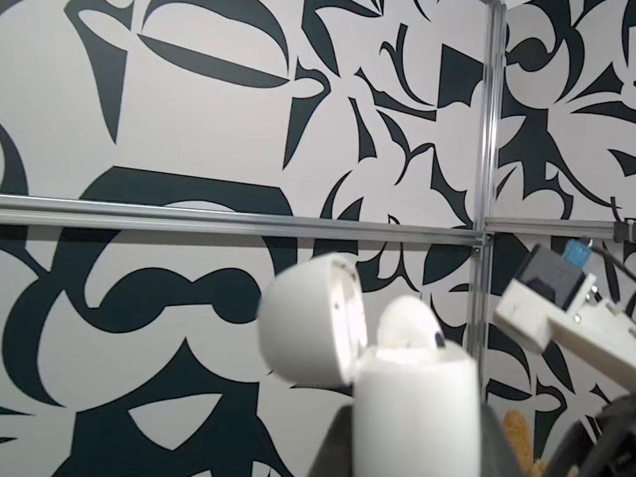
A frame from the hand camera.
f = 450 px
Out of the spot at pixel (257, 265) and the spot at pixel (2, 459), the one further from the camera is the spot at pixel (257, 265).
As far as I can tell, the spot at pixel (270, 126) is 72.6 centimetres from the camera.
Of the spot at pixel (162, 371) and the spot at pixel (601, 318), the more remote from the camera is the spot at pixel (162, 371).
The camera sees the spot at pixel (132, 227) at a depth of 62.4 centimetres.
The z-distance from the camera to the spot at pixel (411, 326) is 8.9 centimetres.
